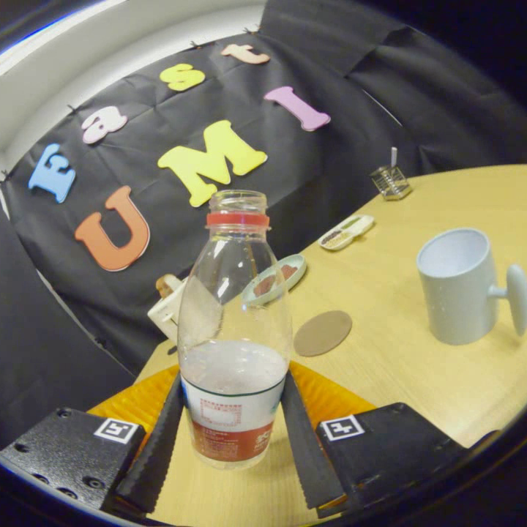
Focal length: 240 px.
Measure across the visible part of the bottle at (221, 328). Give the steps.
Physical size ~ 5.4 cm
Edges: (179, 326), (291, 332)
Size in pixels = sqrt((291 - 179)**2 + (332 - 326)**2) = 112 px
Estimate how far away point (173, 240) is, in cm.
81.2
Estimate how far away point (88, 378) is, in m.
0.694
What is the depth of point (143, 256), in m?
0.827
